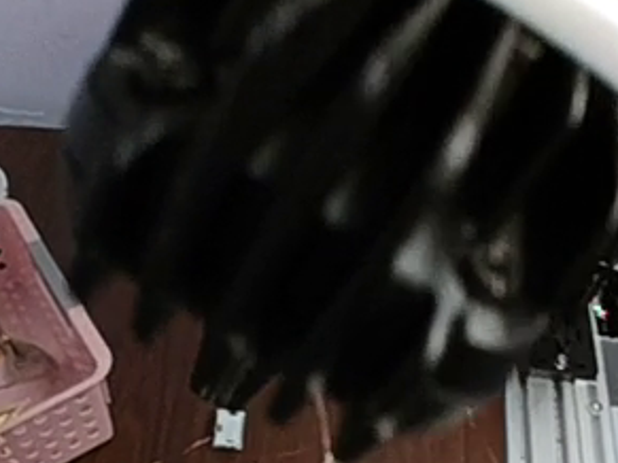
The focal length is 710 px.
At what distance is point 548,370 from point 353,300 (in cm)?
55.1

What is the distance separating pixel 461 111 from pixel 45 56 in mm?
820

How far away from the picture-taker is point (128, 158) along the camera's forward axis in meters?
0.039

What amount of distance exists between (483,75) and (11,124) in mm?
861

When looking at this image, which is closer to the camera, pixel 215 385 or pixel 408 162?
pixel 408 162

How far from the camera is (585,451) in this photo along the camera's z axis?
493mm

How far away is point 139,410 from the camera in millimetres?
504

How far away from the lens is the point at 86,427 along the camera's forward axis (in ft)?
1.486

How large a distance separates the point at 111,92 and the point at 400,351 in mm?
22

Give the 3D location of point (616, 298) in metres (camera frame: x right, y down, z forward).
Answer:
(0.283, 0.055, 0.615)

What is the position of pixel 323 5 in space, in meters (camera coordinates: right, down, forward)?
(0.001, -0.013, 0.040)

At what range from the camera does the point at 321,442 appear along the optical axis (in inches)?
19.40

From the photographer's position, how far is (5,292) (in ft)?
1.871

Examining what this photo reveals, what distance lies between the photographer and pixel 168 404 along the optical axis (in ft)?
1.671

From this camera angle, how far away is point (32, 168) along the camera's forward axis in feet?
2.328

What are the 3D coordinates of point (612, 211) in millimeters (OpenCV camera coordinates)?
(19, -2, 43)

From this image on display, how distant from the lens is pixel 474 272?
0.040 metres

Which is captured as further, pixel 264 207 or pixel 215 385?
pixel 215 385

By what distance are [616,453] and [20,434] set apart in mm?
430

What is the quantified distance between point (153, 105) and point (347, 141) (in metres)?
0.011

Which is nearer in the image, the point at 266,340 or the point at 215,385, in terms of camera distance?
the point at 266,340
